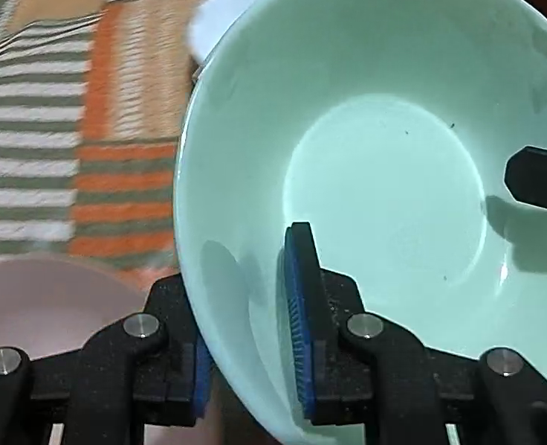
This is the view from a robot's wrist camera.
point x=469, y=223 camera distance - 0.15 m
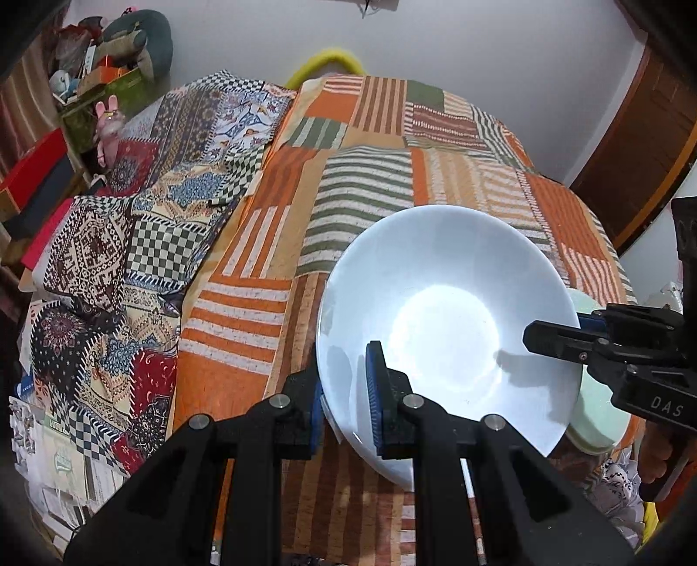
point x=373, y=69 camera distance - 1.10 m
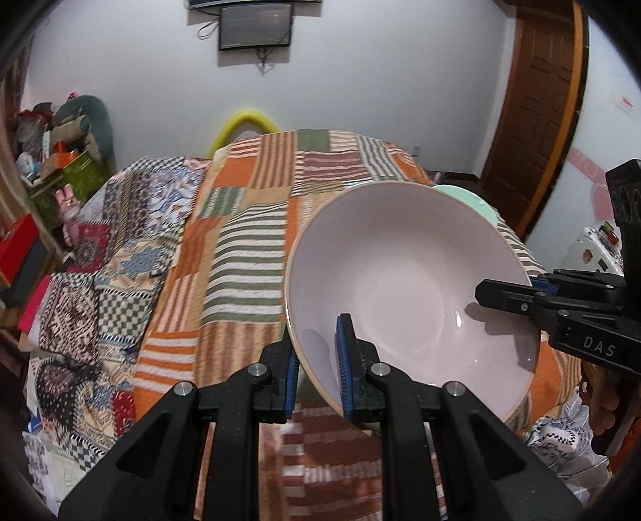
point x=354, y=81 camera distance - 1.27 m
